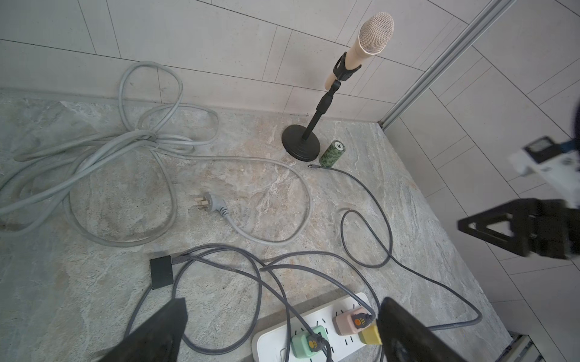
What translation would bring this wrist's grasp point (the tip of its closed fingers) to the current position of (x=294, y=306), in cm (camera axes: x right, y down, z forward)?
(2.2, 14.0, 26.0)

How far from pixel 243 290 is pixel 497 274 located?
722 mm

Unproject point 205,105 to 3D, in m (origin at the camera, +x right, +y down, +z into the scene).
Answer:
(-0.186, -0.194, 0.496)

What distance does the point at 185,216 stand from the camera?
1.171 ft

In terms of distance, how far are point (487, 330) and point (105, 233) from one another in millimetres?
836

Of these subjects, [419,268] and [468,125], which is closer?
[419,268]

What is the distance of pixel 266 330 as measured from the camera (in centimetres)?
31.0

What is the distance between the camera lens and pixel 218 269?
0.338m

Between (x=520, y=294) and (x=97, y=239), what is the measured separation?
3.143 ft

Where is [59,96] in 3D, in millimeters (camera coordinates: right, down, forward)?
(-408, -162, 372)

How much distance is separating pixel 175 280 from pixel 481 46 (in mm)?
912

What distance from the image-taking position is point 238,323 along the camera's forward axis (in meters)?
0.313

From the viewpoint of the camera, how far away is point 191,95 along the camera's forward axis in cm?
49.0

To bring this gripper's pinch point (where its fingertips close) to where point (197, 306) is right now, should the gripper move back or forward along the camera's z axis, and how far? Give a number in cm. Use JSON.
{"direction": "forward", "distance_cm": 20.9}

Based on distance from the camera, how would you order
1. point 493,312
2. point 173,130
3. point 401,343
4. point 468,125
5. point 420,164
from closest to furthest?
point 401,343 < point 173,130 < point 493,312 < point 468,125 < point 420,164

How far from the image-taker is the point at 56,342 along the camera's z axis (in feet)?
0.777

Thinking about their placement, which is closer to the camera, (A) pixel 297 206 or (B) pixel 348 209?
(A) pixel 297 206

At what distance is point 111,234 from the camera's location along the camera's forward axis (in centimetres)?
30.5

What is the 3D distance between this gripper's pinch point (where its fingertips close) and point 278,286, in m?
0.287

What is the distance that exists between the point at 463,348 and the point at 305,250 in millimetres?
414

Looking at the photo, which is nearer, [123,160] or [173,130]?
[123,160]

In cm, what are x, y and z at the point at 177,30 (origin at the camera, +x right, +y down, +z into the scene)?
(-19.8, -28.6, 38.6)

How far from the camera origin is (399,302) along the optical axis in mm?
437

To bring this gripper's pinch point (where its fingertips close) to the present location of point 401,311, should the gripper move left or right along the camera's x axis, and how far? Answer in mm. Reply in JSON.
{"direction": "right", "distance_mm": 47}

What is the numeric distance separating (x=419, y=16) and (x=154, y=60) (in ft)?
2.041

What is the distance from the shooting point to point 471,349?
1.483ft

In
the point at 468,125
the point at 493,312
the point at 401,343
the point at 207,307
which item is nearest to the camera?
the point at 401,343
